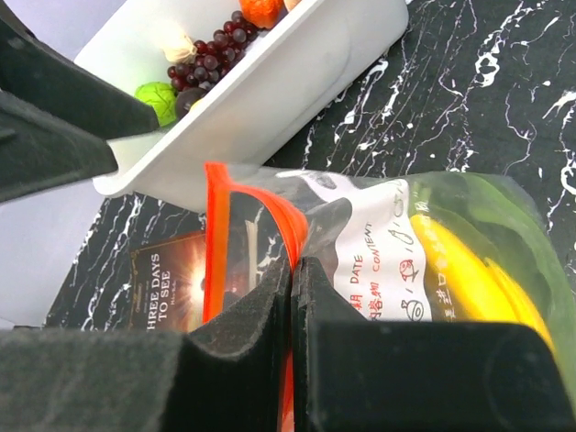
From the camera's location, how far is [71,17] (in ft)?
2.129

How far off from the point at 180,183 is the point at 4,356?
449mm

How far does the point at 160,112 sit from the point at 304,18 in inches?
12.95

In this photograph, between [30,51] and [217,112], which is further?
[217,112]

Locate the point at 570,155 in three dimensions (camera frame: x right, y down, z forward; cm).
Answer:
(25.1, -5.4, 33.3)

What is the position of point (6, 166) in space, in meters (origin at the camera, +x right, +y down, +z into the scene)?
(-0.107, -0.019, 0.158)

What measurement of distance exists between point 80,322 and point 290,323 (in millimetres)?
608

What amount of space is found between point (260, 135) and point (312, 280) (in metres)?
0.374

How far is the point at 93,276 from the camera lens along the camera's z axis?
65.0 cm

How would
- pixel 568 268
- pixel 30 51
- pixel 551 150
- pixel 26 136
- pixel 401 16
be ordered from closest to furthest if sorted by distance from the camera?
pixel 26 136
pixel 30 51
pixel 568 268
pixel 551 150
pixel 401 16

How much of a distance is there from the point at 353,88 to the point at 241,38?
0.221 m

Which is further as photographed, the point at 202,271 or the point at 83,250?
the point at 83,250

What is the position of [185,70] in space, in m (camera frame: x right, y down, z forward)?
(-0.153, -0.221, 0.614)

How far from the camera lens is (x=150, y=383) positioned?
36 mm

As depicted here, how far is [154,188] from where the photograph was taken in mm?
455

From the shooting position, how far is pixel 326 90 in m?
0.475

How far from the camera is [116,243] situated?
0.649m

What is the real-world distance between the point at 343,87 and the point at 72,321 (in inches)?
21.46

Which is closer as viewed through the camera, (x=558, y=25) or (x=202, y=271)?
(x=558, y=25)

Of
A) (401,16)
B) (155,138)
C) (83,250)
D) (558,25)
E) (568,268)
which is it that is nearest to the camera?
(568,268)

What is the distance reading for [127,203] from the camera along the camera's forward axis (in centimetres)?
67.0

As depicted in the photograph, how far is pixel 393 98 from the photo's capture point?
45.8 centimetres

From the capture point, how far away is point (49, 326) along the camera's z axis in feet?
2.190
